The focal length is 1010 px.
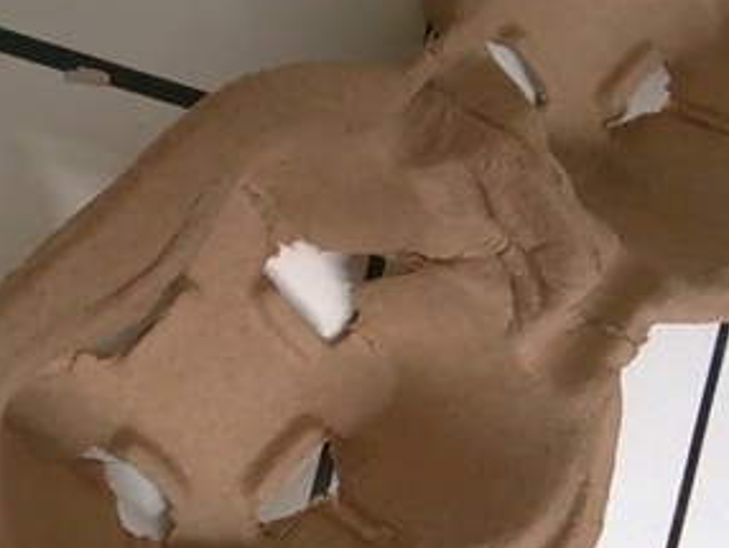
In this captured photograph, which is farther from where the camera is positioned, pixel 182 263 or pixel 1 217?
pixel 1 217

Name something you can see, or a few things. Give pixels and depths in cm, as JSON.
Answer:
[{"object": "carrier", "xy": [429, 291], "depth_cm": 18.1}]

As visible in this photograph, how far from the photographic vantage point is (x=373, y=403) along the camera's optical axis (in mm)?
201

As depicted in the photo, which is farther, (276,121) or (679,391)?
(679,391)

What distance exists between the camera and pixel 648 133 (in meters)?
0.217

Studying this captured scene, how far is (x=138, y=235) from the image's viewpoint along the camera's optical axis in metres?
0.130

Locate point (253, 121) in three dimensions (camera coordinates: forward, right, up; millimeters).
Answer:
(135, -15, 21)

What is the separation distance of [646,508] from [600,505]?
73mm

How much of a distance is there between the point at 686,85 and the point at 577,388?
8.0 centimetres

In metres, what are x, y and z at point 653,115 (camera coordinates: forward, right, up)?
(0.218, 0.062, 0.034)

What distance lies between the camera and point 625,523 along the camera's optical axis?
9.56 inches

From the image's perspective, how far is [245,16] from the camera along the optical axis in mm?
180

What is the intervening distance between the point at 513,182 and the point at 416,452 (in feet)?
0.194

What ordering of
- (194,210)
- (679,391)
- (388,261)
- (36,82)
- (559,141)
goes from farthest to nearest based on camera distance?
(679,391) → (559,141) → (388,261) → (36,82) → (194,210)

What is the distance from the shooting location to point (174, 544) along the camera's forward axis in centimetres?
18.3

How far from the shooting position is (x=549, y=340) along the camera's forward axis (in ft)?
0.601

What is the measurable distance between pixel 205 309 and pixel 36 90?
0.158 ft

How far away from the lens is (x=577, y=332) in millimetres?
184
